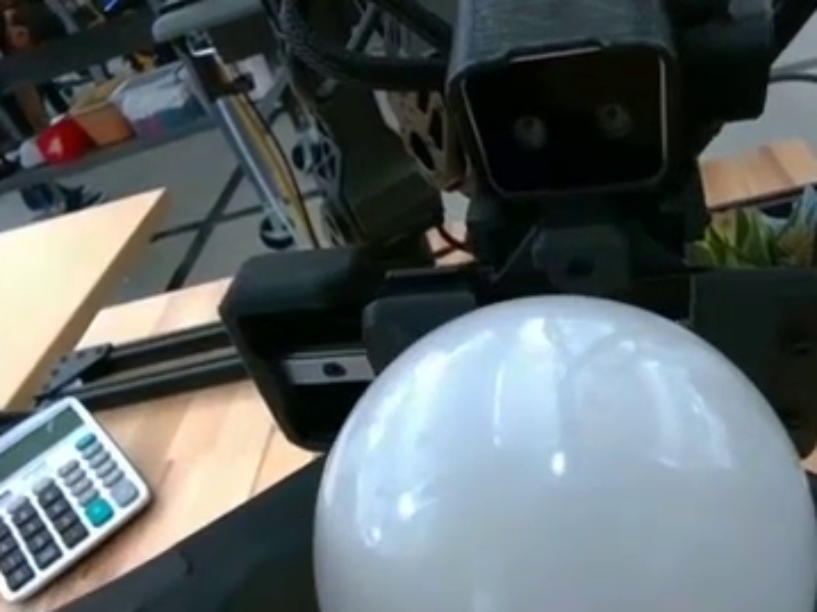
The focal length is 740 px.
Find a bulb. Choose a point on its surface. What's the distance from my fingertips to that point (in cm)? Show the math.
Where the fingertips would meet: at (550, 485), depth: about 11.0 cm
Bulb: at (570, 544), depth: about 7.4 cm
Ahead = object depth - fingertip depth = 7.4 - 11.0 = -3.6 cm
Right of the fingertips: about -0.1 cm
Down from the fingertips: about 0.0 cm
Total distance = sqrt(ahead^2 + right^2 + down^2) = sqrt((-3.6)^2 + (-0.1)^2 + 0.0^2) = 3.6 cm
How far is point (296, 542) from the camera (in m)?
0.08
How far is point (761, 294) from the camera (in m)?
0.15
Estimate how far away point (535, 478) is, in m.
0.08
